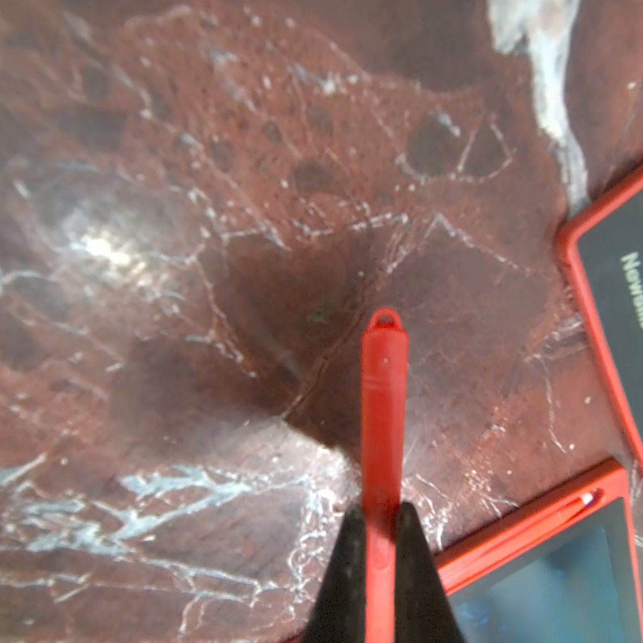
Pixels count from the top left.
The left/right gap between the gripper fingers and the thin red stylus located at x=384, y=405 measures 0.1 centimetres right.
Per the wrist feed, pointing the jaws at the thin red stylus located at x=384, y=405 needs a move up.
